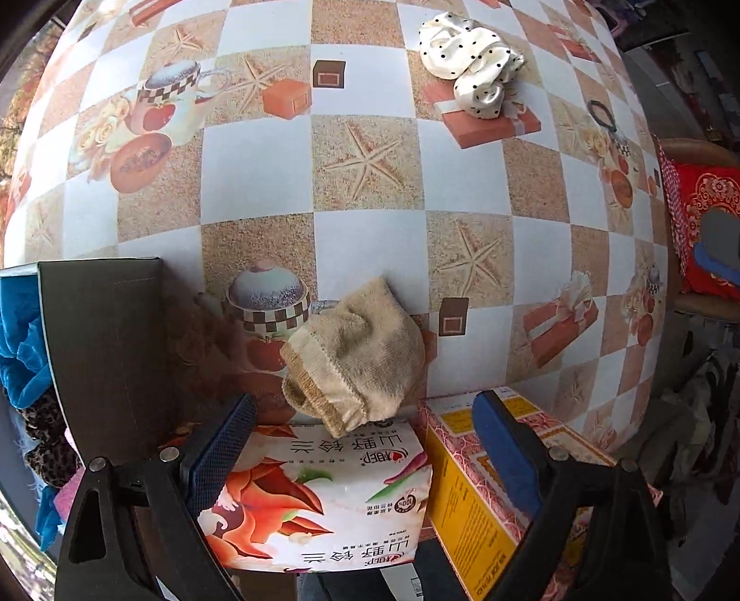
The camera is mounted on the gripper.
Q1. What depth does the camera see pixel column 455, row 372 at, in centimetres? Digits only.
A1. 18.5

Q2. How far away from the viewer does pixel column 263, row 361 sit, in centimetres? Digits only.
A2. 15.9

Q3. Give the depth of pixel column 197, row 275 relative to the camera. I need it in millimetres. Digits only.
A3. 144

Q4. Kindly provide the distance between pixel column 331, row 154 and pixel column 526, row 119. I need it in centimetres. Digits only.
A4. 15.7

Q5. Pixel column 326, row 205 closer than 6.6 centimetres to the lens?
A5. Nope

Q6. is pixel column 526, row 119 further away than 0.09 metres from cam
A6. Yep

